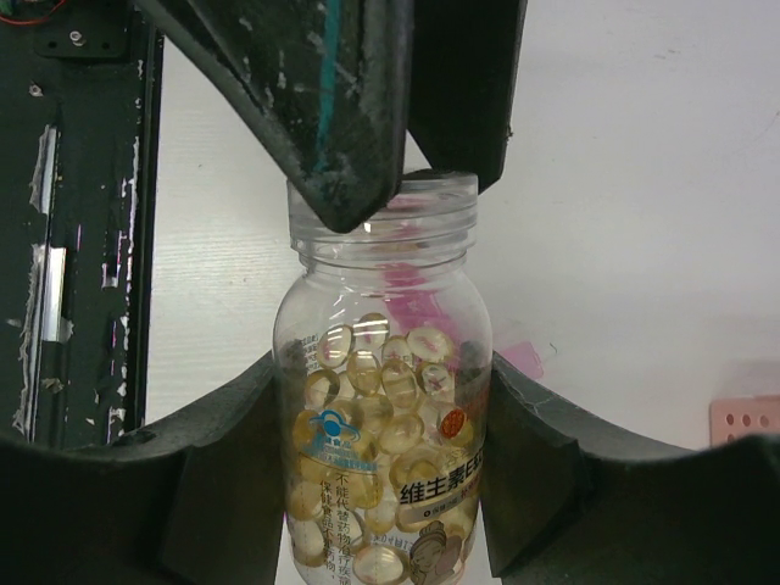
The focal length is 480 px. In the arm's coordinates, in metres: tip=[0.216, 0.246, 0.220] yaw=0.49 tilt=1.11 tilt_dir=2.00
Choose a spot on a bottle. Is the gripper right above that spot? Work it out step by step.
Bottle: pixel (383, 350)
Spot straight below the gripper: (384, 347)
Gap right in the picture ≈ -0.006 m
Gap up in the picture ≈ -0.007 m
Picture right, in the arm's axes = (cos(yaw), sin(yaw)) = (cos(0.49), sin(0.49)) = (0.882, 0.471)
Picture up, in the arm's axes = (-sin(yaw), cos(yaw)) = (-0.471, 0.882)
Move = gap right · picture right + gap up · picture up = -0.006 · (0.882, 0.471) + (-0.007) · (-0.471, 0.882) = (-0.002, -0.009) m
Goal = tip + move = (0.216, 0.246) + (-0.002, -0.009) = (0.214, 0.237) m
Length of the move = √((-0.002)² + (-0.009)²) = 0.009 m
Lined up (within 0.02 m)? 0.009 < 0.02, so yes
